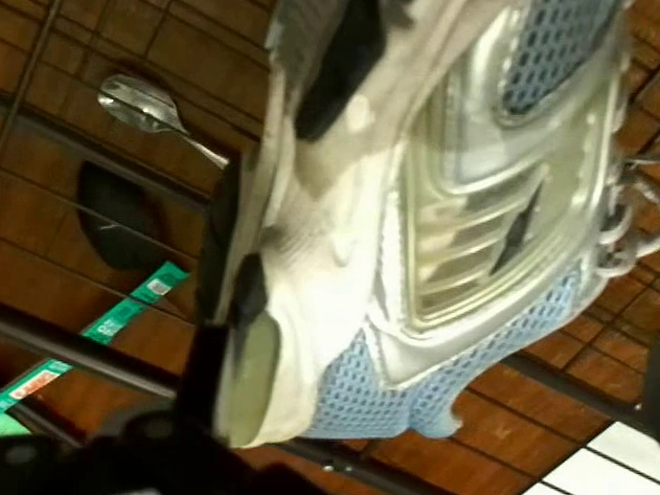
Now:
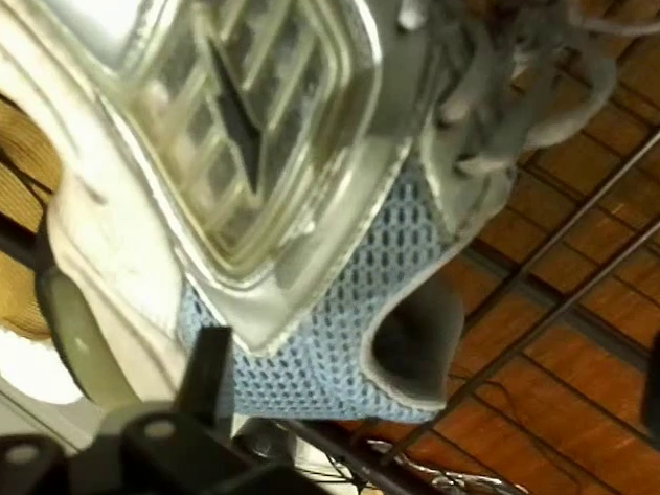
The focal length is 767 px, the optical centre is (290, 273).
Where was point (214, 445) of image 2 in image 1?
on the gripper
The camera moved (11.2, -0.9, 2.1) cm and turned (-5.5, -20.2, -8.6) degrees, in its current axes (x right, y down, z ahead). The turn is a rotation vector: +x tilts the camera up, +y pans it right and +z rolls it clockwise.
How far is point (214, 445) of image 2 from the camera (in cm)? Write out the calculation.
In image 1: it moves with the camera, so can't triangulate
Estimated depth ≈ 11.2 cm
